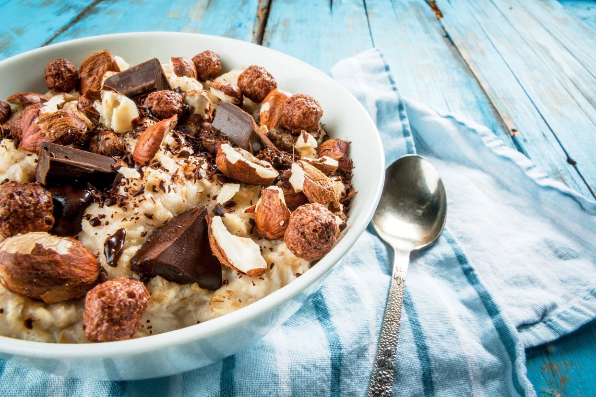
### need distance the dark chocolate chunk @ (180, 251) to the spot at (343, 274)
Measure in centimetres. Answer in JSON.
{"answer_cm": 7.1}

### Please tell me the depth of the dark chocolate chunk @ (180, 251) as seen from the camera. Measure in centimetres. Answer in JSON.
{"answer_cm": 16.4}

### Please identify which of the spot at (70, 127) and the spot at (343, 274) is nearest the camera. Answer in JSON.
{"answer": "spot at (70, 127)"}

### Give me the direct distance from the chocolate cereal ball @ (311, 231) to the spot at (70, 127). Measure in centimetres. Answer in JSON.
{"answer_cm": 8.2}

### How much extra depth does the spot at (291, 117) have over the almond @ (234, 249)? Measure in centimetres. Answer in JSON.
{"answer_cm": 3.7}

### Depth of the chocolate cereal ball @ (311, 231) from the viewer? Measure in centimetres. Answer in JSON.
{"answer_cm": 16.3}

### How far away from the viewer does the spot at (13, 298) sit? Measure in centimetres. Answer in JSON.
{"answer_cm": 15.3}

